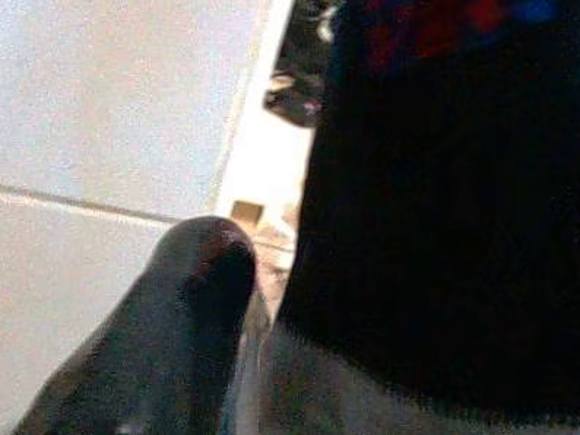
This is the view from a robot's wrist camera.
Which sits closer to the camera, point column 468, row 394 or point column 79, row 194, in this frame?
Point column 468, row 394

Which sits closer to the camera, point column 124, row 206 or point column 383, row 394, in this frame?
Point column 383, row 394

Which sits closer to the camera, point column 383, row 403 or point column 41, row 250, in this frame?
Point column 383, row 403

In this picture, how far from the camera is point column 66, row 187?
264 millimetres

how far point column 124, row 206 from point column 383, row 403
222 millimetres

